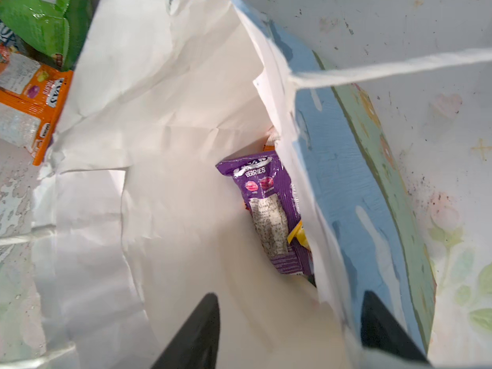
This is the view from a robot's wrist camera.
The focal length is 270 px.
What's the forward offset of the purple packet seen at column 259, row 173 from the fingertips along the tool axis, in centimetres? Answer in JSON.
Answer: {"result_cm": 18.2}
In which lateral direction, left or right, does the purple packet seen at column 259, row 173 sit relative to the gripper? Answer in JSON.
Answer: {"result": "left"}
